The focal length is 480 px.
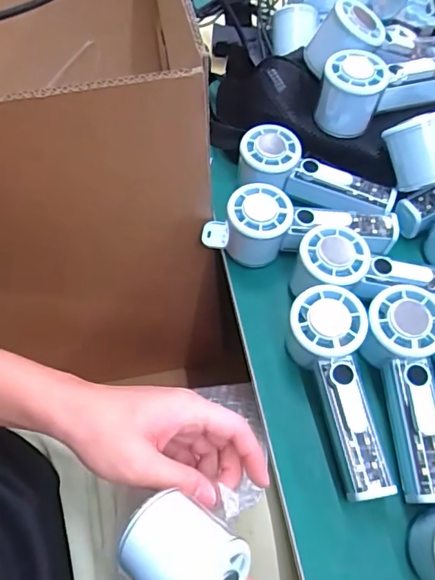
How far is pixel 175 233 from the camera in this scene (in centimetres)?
46.7

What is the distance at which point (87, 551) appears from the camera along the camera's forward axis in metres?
0.377

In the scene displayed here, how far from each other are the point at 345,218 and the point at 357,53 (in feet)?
0.501

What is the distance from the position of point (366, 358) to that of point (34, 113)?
31.7cm

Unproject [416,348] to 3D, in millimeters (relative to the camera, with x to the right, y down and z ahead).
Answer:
(146, 43, 352)

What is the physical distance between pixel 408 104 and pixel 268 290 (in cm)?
23.1

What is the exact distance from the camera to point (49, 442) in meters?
0.425

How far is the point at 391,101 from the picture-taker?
0.454 meters

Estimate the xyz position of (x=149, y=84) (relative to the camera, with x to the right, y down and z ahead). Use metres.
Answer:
(-0.046, -0.141, 0.326)

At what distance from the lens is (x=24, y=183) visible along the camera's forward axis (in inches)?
15.20

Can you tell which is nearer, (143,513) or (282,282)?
(143,513)

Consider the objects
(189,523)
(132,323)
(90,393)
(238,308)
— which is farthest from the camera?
(132,323)

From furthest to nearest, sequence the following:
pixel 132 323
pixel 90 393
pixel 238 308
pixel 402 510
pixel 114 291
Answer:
pixel 132 323 > pixel 114 291 > pixel 238 308 > pixel 402 510 > pixel 90 393

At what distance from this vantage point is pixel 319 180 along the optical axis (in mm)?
455

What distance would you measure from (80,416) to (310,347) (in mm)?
170

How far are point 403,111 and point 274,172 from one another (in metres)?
0.149

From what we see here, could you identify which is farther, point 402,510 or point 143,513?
point 402,510

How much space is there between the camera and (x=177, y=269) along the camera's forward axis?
1.723ft

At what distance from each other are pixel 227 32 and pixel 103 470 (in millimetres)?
514

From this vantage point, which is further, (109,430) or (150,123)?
(150,123)

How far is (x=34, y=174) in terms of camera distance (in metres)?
0.377

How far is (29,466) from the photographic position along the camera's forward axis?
0.388 metres

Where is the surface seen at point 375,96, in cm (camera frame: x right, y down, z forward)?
(14.6, -17.9, 44.0)
